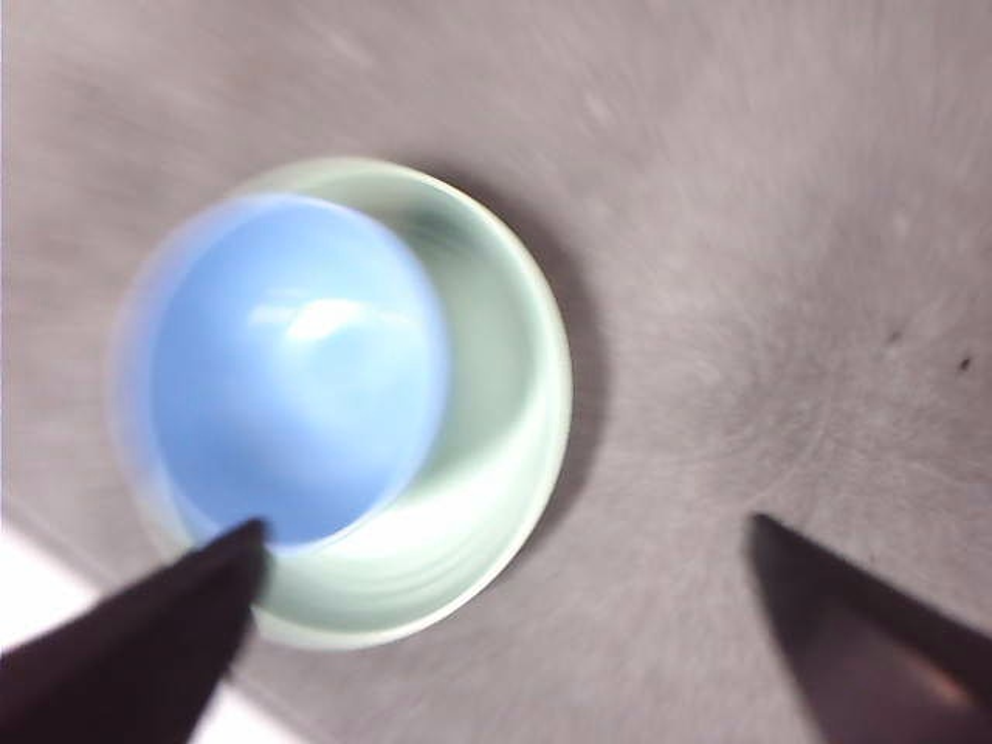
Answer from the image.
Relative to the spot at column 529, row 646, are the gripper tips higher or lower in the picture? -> Higher
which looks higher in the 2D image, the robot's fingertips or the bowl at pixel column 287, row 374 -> The bowl at pixel column 287, row 374
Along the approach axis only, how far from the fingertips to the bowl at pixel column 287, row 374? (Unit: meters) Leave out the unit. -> 0.185
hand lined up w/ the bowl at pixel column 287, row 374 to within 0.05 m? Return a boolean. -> False
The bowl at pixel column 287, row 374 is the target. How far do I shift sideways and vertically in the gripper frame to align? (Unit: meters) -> 0.099 left; 0.042 down
